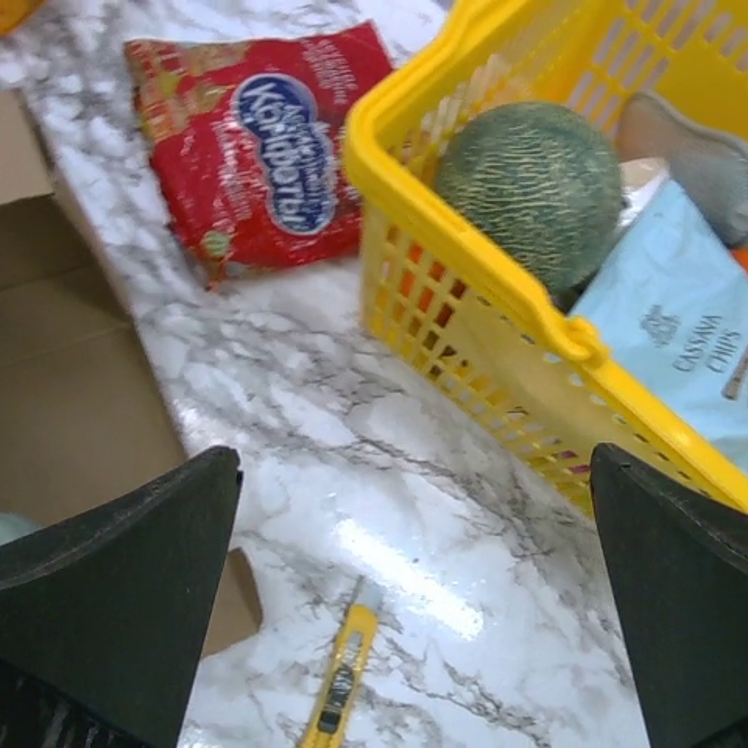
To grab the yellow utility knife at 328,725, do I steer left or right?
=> left
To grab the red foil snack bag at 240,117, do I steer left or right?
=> left
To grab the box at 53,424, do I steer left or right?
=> left
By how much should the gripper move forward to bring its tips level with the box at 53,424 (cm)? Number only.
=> 17.1
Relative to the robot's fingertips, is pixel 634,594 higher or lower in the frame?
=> lower
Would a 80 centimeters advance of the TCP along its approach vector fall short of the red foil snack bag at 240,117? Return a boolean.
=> false
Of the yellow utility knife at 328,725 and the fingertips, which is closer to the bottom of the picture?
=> the yellow utility knife at 328,725
